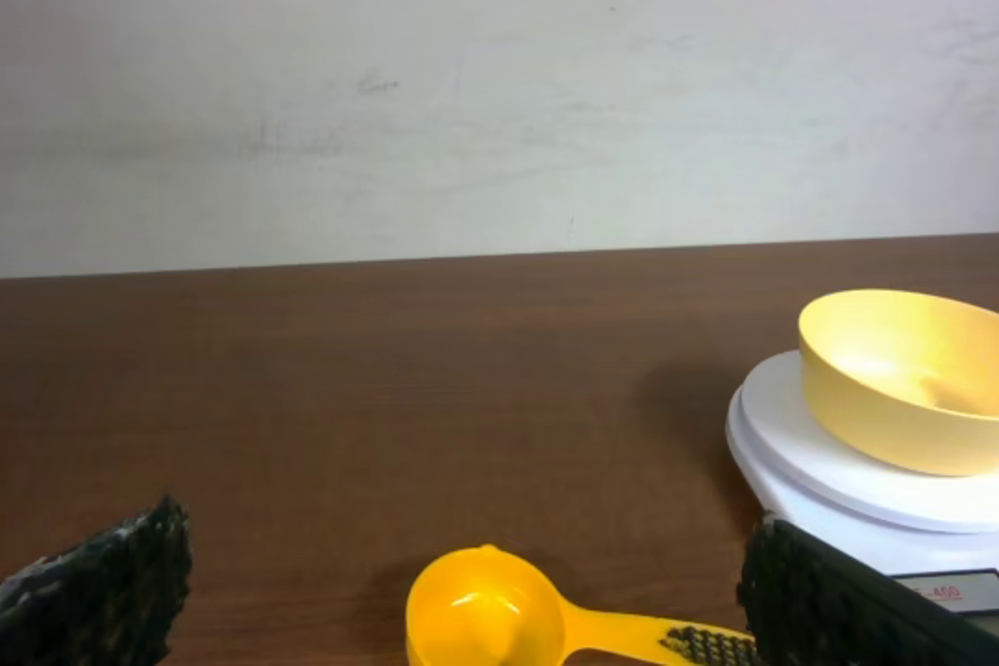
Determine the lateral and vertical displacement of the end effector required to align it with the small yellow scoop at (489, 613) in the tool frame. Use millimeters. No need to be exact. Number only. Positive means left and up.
(-6, -148)

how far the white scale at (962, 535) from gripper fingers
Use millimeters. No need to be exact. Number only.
290

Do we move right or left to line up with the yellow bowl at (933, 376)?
right

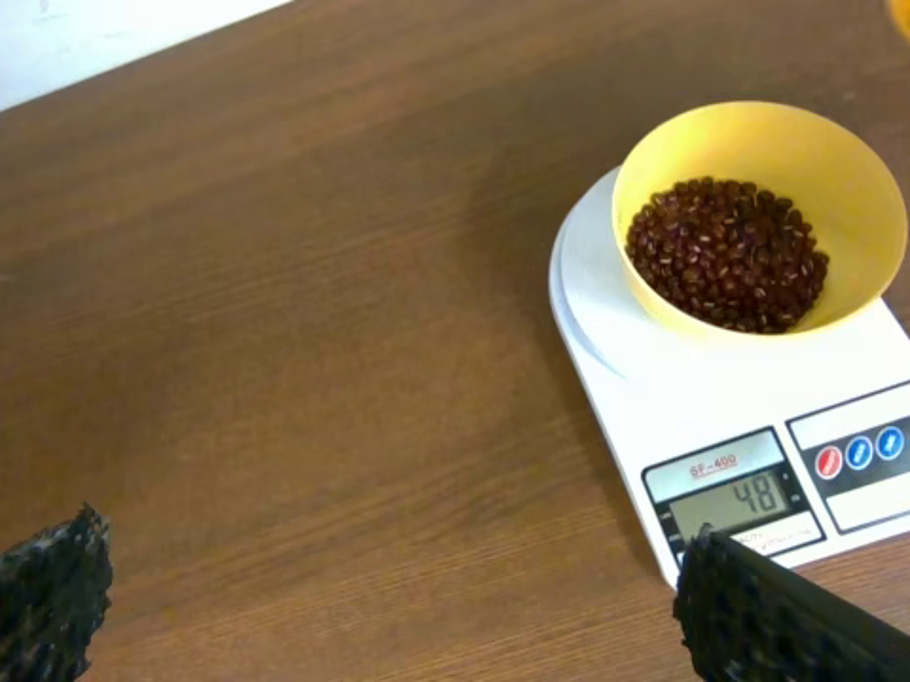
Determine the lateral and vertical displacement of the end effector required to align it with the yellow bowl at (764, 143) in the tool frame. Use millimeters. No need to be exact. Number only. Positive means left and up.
(-176, +28)

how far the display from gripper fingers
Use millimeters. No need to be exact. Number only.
256

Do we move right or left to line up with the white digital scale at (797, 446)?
right

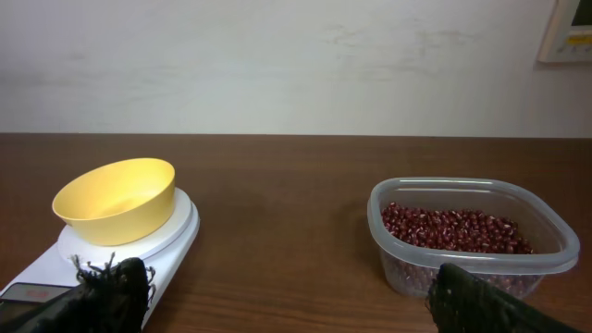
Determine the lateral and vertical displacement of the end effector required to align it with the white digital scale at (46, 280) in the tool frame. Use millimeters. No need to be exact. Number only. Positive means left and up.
(+244, -153)

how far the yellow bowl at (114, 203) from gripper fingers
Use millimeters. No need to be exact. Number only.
346

